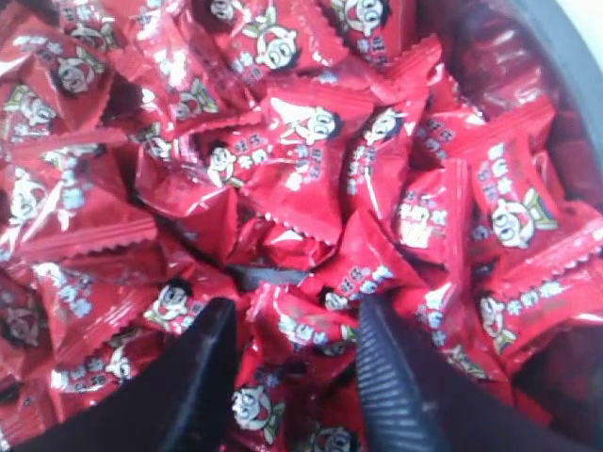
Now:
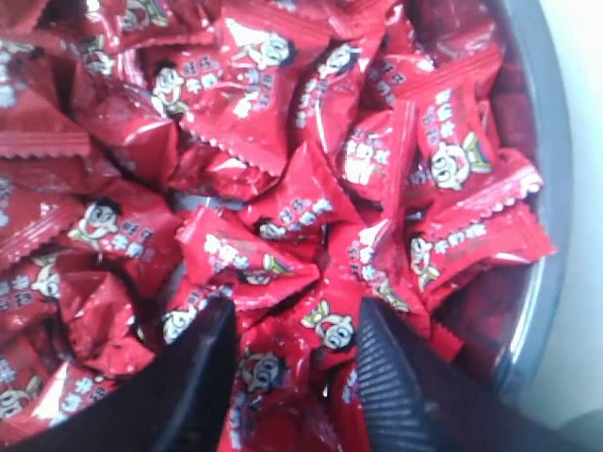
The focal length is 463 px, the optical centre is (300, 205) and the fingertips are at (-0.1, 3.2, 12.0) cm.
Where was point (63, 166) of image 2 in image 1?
[134, 252]
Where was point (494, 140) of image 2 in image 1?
[557, 194]
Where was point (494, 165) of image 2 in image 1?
[560, 220]
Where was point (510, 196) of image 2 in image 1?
[582, 252]
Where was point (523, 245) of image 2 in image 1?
out of view
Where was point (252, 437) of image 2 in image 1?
out of view
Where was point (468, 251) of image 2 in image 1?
[545, 312]
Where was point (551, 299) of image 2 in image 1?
out of view
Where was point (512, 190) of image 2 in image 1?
[584, 245]
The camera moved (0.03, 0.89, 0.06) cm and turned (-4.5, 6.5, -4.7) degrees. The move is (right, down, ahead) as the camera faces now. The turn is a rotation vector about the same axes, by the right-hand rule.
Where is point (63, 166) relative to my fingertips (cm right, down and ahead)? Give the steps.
In image 1: (134, 252)
Lens distortion: small
Without the rotation = (134, 252) rotated by (4.5, -6.5, 4.7) degrees = (71, 200)
Shift in y = 200 - 166 = 34 px
Pixels from centre = 200 - 205 = -5 px
Depth = (focal length × move down - pixels from centre × move ahead) / shift = (463 × 0.89 - (-5) × 0.06) / 34 = (412.07 - (-0.3)) / 34 = 412.37 / 34 = 12.1 cm
Right of the camera = (x - centre x) × depth / focal length = (63 - 300) × 12.1 / 463 = -6.2 cm
Down from the camera = (y - centre y) × depth / focal length = (166 - 205) × 12.1 / 463 = -1.0 cm
From the fingertips = (right, down, depth) - fingertips = (-6.2, -1.0, 12.1) - (-0.1, 3.2, 12.0) = (-6.1, -4.2, 0.1) cm
Is that point where the fingertips would close? no
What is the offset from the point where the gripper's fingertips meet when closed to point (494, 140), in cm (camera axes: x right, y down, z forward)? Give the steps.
In image 1: (557, 194)
Lens distortion: small
Without the rotation = (557, 194) rotated by (4.5, -6.5, 4.7) degrees = (494, 177)
Shift in y = 177 - 140 = 37 px
Pixels from centre = 177 - 205 = -28 px
Depth = (focal length × move down - pixels from centre × move ahead) / shift = (463 × 0.89 - (-28) × 0.06) / 37 = (412.07 - (-1.68)) / 37 = 413.75 / 37 = 11.2 cm
Right of the camera = (x - centre x) × depth / focal length = (494 - 300) × 11.2 / 463 = 4.7 cm
Down from the camera = (y - centre y) × depth / focal length = (140 - 205) × 11.2 / 463 = -1.6 cm
From the fingertips = (right, down, depth) - fingertips = (4.7, -1.6, 11.2) - (-0.1, 3.2, 12.0) = (4.8, -4.8, -0.8) cm
Is that point where the fingertips would close? no
